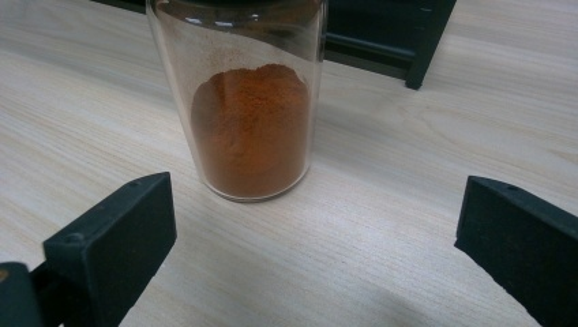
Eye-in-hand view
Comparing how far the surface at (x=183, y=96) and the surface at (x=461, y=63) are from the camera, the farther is the surface at (x=461, y=63).
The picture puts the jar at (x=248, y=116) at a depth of 5.2 in.
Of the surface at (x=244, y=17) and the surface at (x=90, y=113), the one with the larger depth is the surface at (x=90, y=113).
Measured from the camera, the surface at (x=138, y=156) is 7.9 in away.
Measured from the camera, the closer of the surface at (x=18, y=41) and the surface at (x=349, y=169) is the surface at (x=349, y=169).
